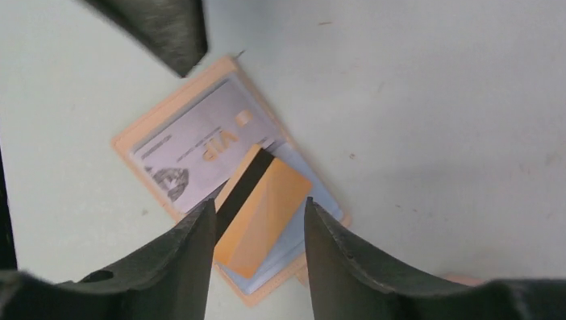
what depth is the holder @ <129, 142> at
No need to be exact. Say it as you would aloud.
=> twenty-four centimetres
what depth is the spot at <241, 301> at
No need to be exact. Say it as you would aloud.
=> twenty-six centimetres
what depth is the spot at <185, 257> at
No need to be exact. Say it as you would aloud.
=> nine centimetres
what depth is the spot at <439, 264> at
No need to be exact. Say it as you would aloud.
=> twenty-nine centimetres
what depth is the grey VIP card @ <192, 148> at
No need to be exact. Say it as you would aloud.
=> twenty-four centimetres
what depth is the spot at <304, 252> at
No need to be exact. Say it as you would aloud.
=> twenty-seven centimetres
